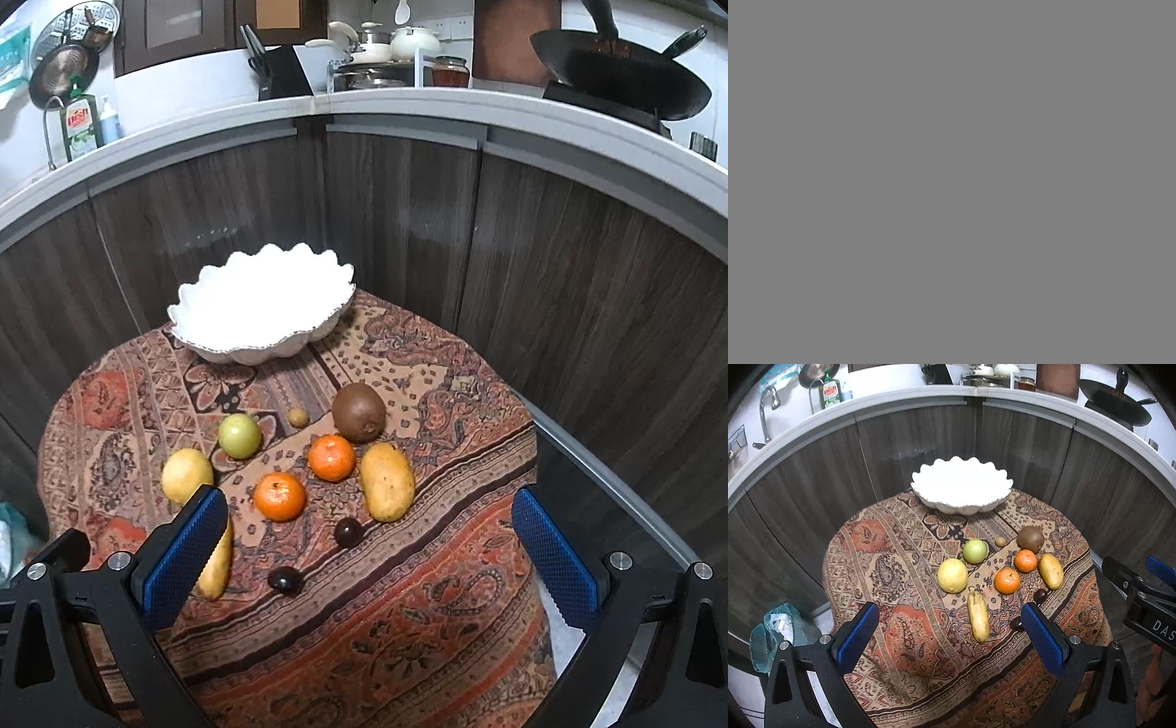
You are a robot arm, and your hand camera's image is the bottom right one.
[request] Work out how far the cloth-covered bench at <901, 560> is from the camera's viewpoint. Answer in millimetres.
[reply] Its depth is about 356 millimetres.
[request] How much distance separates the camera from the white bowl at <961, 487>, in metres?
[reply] Depth: 0.512 metres.
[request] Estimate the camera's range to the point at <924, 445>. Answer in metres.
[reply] I'd say 0.510 metres.
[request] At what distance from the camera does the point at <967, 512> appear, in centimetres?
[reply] I'd say 39.4 centimetres.
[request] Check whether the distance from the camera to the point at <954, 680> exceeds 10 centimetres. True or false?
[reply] True.
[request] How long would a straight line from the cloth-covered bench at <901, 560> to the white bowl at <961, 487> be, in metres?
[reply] About 0.304 metres.
